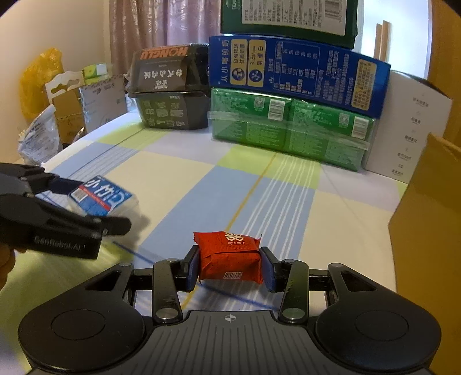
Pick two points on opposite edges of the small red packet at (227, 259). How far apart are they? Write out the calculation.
True size: about 3.0 cm
Opposite edges: (226, 279), (229, 232)
Size in the image = sqrt((229 - 226)^2 + (279 - 232)^2) = 47 px
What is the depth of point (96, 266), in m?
0.170
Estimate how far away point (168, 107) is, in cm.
37.0
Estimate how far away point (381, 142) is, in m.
0.271
